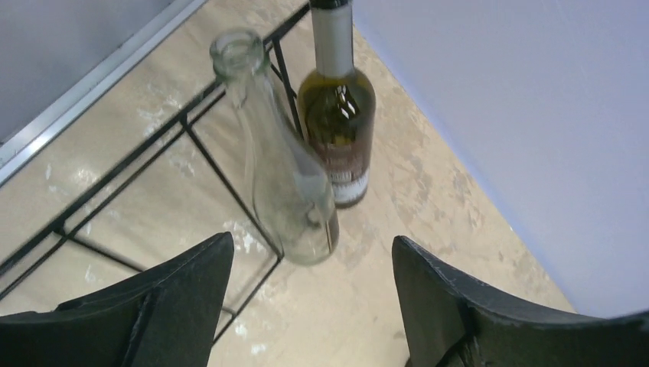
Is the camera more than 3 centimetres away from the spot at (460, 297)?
yes

